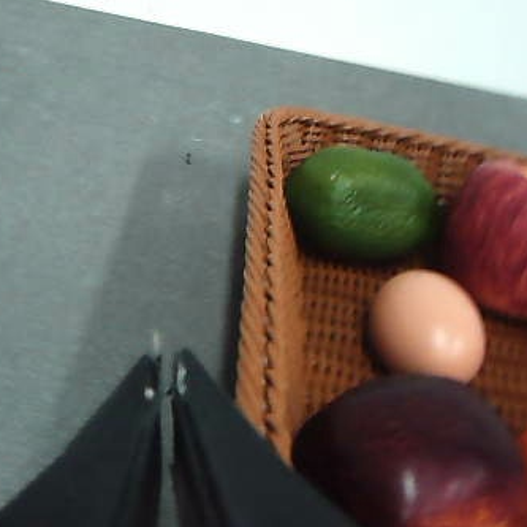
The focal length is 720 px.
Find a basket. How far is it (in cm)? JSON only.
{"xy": [306, 301], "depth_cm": 34.7}
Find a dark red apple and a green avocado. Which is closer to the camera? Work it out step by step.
Dark red apple: at (409, 451), depth ≈ 20.0 cm
Green avocado: at (363, 203), depth ≈ 35.3 cm
Depths: 20.0 < 35.3
Answer: dark red apple
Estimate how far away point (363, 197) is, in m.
0.353
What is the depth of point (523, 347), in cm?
34.8
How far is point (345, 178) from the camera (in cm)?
35.5
